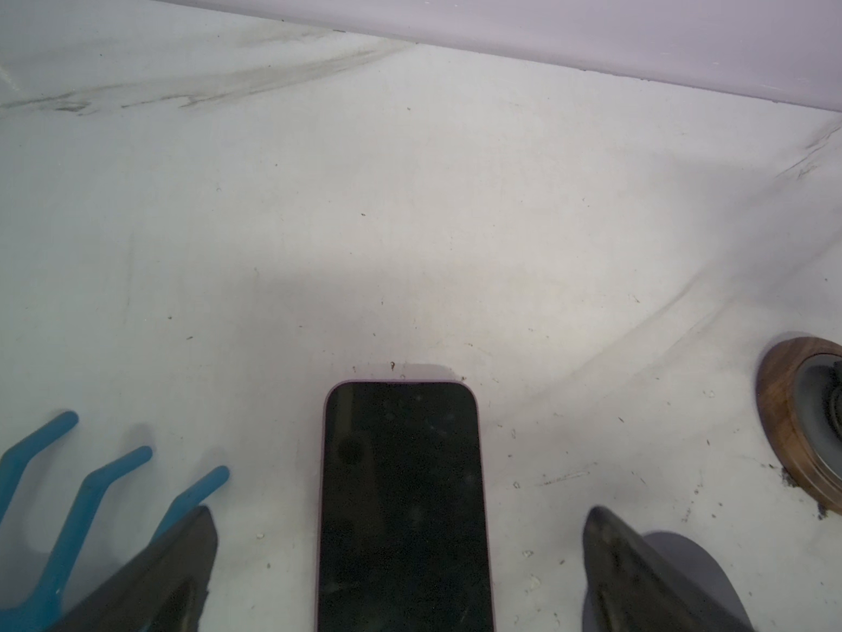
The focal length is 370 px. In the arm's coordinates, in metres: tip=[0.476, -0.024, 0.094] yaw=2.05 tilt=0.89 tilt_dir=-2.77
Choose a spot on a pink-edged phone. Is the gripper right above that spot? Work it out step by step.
Pink-edged phone: at (401, 564)
Spot straight below the gripper: (383, 513)
Error right in the picture ~ 0.007 m
Error up in the picture ~ -0.018 m
Picture right, in the arm's axes = (cos(yaw), sin(yaw)) = (cos(2.05), sin(2.05)) = (-0.461, 0.887)
Picture up, in the arm's axes = (-sin(yaw), cos(yaw)) = (-0.887, -0.461)
Move = error right * picture right + error up * picture up = 0.007 * (-0.461, 0.887) + (-0.018) * (-0.887, -0.461) = (0.013, 0.015) m
Goal = tip + move = (0.476, -0.024) + (0.013, 0.015) = (0.489, -0.009) m
Length of the move = sqrt(0.013**2 + 0.015**2) = 0.01985 m
Lined up (within 0.02 m)? 0.01985 < 0.02, so yes
